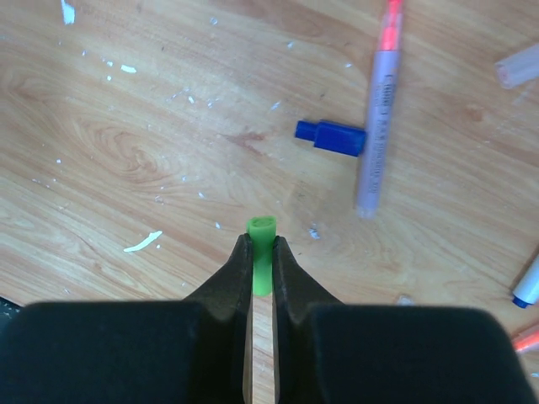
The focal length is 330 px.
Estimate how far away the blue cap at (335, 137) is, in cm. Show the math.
True size ≈ 3.4 cm
Opposite edges: (296, 128), (364, 144)
Size in pixels = √((364 − 296)² + (144 − 128)²) = 70 px
Depth = focal length × true size / size in pixels = 330 × 3.4 / 70 = 16.0 cm
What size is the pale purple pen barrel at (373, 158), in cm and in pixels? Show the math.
True size ≈ 8.3 cm
Opposite edges: (366, 217), (387, 51)
Size in pixels = √((387 − 366)² + (217 − 51)²) = 167 px
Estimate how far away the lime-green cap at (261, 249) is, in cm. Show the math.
True size ≈ 3.4 cm
Opposite edges: (261, 216), (261, 295)
Size in pixels = 295 − 216 = 79 px
Depth = focal length × true size / size in pixels = 330 × 3.4 / 79 = 14.2 cm
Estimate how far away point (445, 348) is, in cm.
3.2
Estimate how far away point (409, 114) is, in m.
0.159
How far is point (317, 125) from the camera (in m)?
0.159
